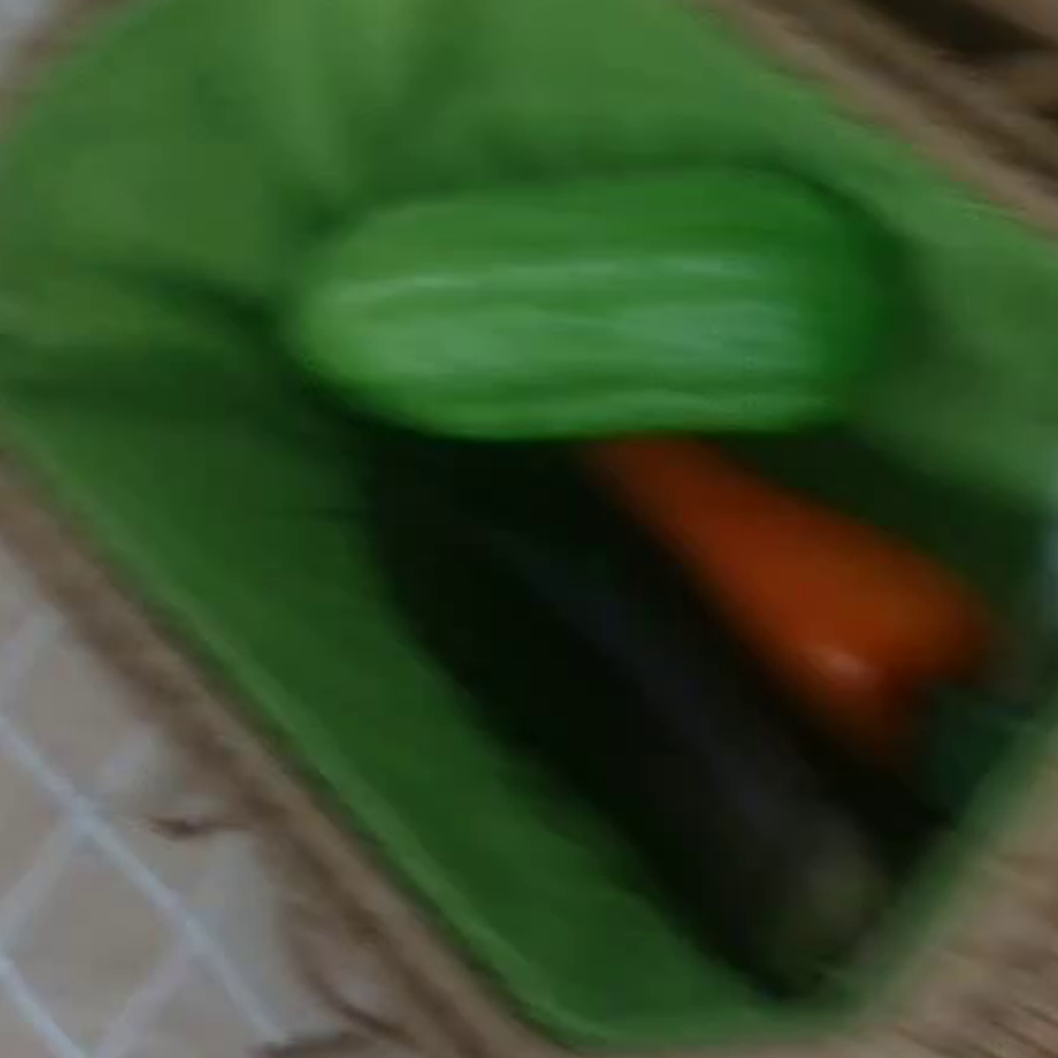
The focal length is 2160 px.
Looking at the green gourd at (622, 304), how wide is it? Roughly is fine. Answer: approximately 48 mm
